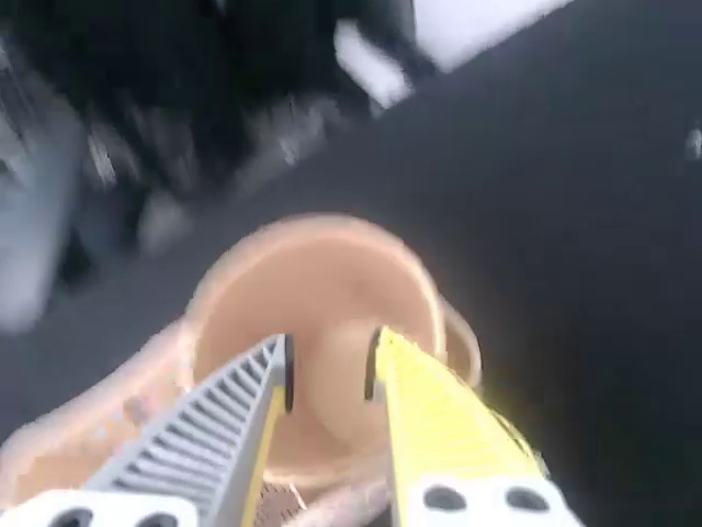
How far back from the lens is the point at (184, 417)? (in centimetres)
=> 9.5
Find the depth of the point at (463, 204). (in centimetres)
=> 40.3
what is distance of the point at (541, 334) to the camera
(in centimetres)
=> 33.3
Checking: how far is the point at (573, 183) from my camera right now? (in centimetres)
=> 38.6
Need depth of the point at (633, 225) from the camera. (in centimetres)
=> 35.6
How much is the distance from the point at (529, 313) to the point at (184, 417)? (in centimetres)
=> 29.3
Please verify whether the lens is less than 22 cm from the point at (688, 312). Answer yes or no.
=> no
